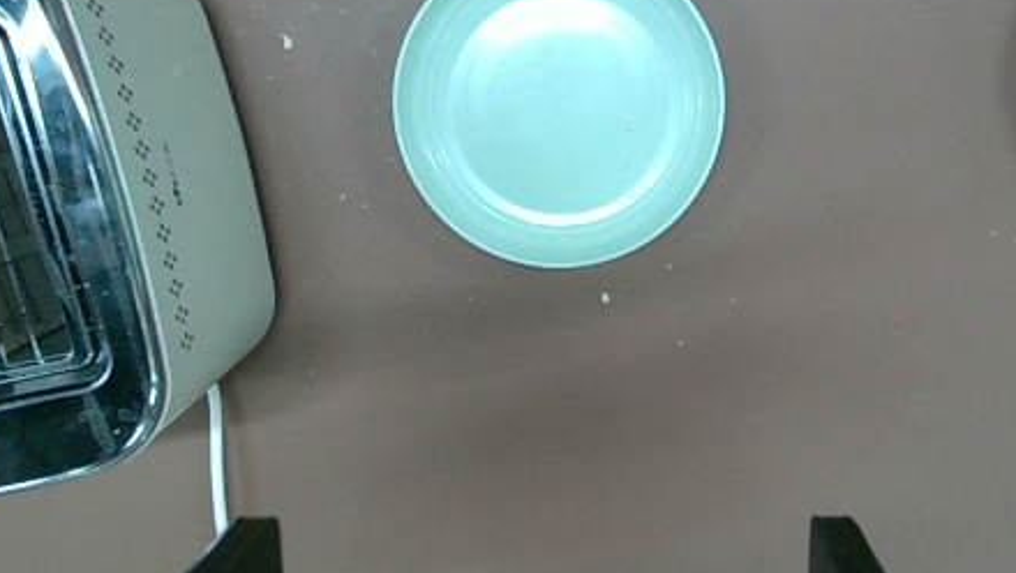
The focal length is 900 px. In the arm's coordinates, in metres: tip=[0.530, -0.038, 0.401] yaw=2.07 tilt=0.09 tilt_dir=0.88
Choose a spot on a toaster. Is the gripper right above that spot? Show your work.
Toaster: at (51, 116)
Spot straight below the gripper: (567, 188)
Gap right in the picture ≈ -0.212 m
Gap up in the picture ≈ 0.064 m
Picture right, in the arm's axes = (cos(yaw), sin(yaw)) = (cos(2.07), sin(2.07)) = (-0.479, 0.878)
Picture up, in the arm's axes = (-sin(yaw), cos(yaw)) = (-0.878, -0.479)
Move = gap right × picture right + gap up × picture up = -0.212 × (-0.479, 0.878) + 0.064 × (-0.878, -0.479) = (0.045, -0.217) m
New position = tip + move = (0.530, -0.038) + (0.045, -0.217) = (0.575, -0.255) m
Distance to move = √(0.045² + (-0.217)²) = 0.222 m
Lined up (within 0.02 m)? 0.222 ≥ 0.02, so no
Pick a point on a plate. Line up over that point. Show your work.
Plate: at (559, 93)
Spot straight below the gripper: (567, 188)
Gap right in the picture ≈ -0.003 m
Gap up in the picture ≈ 0.059 m
Picture right, in the arm's axes = (cos(yaw), sin(yaw)) = (cos(2.07), sin(2.07)) = (-0.479, 0.878)
Picture up, in the arm's axes = (-sin(yaw), cos(yaw)) = (-0.878, -0.479)
Move = gap right × picture right + gap up × picture up = -0.003 × (-0.479, 0.878) + 0.059 × (-0.878, -0.479) = (-0.050, -0.031) m
New position = tip + move = (0.530, -0.038) + (-0.050, -0.031) = (0.480, -0.069) m
Distance to move = √((-0.050)² + (-0.031)²) = 0.059 m
Already lined up (within 0.02 m)? 0.059 ≥ 0.02, so no
